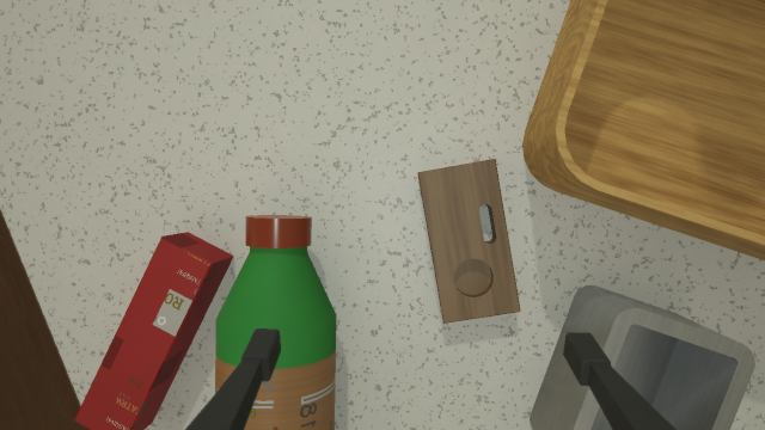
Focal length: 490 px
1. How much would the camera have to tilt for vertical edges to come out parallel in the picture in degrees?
85
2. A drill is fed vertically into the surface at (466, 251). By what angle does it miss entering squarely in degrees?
0
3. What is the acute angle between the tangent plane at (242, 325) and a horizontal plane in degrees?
30
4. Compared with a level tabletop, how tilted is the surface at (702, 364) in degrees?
90
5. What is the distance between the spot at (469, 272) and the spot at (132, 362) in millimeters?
168
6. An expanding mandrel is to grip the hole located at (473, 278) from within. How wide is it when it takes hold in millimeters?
19
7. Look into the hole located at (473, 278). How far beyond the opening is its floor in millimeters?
6
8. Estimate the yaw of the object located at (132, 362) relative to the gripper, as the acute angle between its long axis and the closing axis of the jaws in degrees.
63
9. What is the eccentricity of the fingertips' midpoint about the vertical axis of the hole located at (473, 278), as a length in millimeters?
27
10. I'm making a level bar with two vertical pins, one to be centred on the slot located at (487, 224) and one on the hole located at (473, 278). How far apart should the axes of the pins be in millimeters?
27
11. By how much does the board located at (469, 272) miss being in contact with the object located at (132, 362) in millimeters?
102
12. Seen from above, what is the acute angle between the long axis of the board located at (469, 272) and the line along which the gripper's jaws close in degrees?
80
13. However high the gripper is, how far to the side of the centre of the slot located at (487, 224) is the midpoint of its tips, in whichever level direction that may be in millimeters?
48
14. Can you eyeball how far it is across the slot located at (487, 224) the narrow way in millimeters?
6
